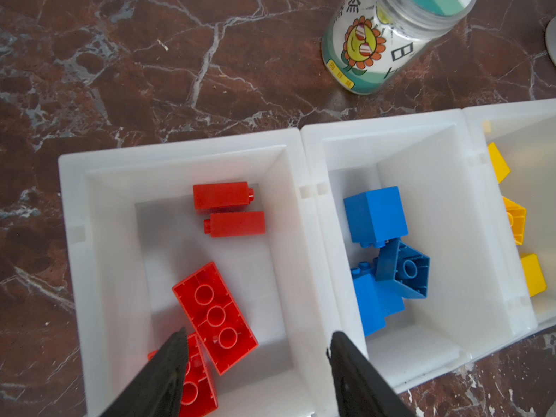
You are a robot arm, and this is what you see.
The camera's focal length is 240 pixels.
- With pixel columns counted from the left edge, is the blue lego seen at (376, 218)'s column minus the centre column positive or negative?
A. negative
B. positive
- B. positive
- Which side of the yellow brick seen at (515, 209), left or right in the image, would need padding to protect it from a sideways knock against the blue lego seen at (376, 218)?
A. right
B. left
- B. left
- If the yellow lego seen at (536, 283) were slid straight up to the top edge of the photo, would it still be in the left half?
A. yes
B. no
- B. no
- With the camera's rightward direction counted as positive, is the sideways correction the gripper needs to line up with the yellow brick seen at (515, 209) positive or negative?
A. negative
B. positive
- B. positive
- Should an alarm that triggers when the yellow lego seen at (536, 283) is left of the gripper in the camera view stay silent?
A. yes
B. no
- A. yes
